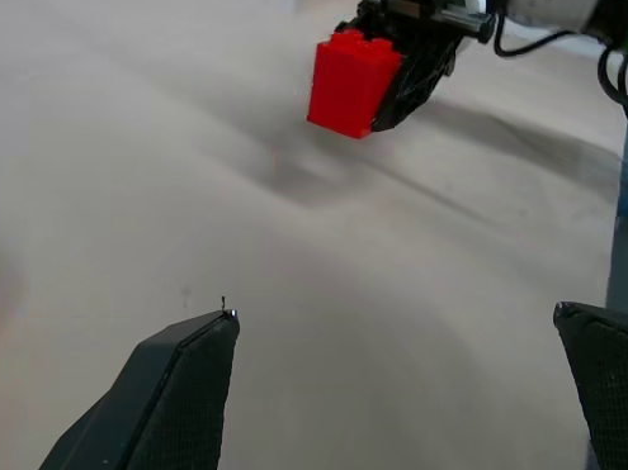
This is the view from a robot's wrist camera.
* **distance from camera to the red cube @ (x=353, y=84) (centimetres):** 24
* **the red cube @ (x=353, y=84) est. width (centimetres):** 4
